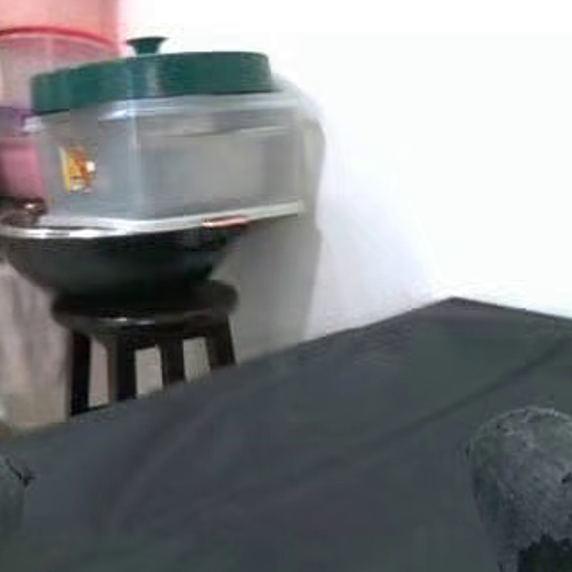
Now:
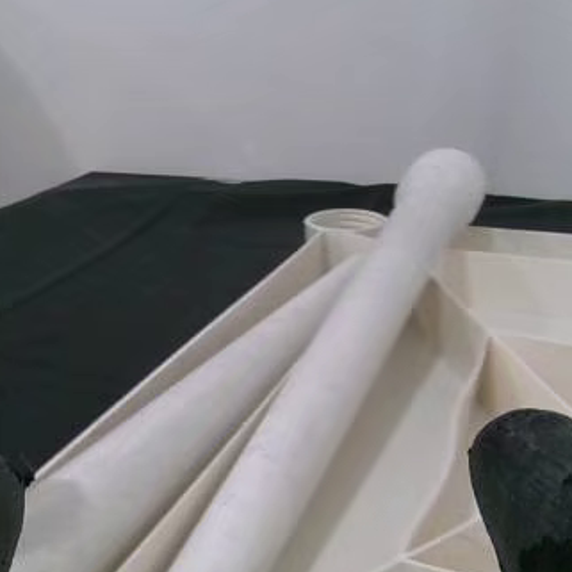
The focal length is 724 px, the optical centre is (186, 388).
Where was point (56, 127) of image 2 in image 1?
[425, 251]
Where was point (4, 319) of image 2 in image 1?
[392, 451]
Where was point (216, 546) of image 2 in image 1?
out of view
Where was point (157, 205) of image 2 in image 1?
[534, 348]
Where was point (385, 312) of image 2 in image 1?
out of view
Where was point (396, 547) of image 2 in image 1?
out of view
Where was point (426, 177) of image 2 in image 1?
out of view
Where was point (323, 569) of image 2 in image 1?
out of view
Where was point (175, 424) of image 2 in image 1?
out of view
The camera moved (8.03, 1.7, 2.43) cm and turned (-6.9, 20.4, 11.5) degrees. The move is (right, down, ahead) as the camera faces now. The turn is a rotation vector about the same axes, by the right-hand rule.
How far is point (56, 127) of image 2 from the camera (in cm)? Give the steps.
Same point in image 1: (425, 251)
Lens distortion: small
With the camera's turn undone = (425, 251) rotated by (6.9, -20.4, -11.5) degrees = (124, 147)
Parallax in x = 124 - 56 = 68 px
Pixels from centre = 124 - 186 = -62 px
Depth = (focal length * move right - pixels from centre * move ahead) / parallax = (724 * 8.03 - (-62) * 2.43) / 68 = (5813.72 - (-150.66)) / 68 = 5964.38 / 68 = 87.7 cm
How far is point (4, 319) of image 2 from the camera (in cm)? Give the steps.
Same point in image 1: (392, 451)
Lens distortion: small
With the camera's turn undone = (392, 451) rotated by (6.9, -20.4, -11.5) degrees = (129, 347)
Parallax in x = 129 - 4 = 125 px
Pixels from centre = 129 - 186 = -57 px
Depth = (focal length * move right - pixels from centre * move ahead) / parallax = (724 * 8.03 - (-57) * 2.43) / 125 = (5813.72 - (-138.51)) / 125 = 5952.23 / 125 = 47.6 cm
